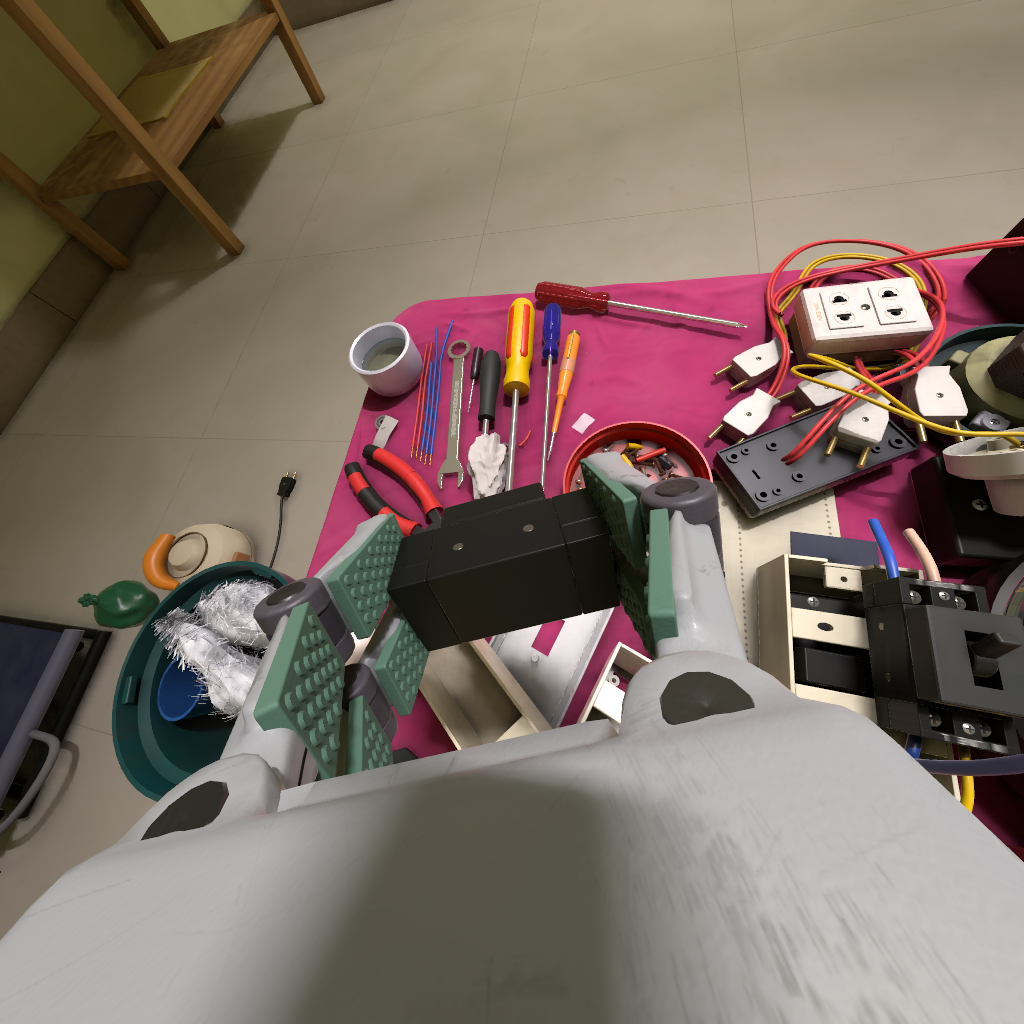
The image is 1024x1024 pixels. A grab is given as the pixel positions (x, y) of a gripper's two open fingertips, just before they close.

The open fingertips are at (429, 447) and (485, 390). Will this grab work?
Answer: No

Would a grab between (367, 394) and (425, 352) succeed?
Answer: Yes

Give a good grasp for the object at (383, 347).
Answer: [[364, 399], [430, 346]]

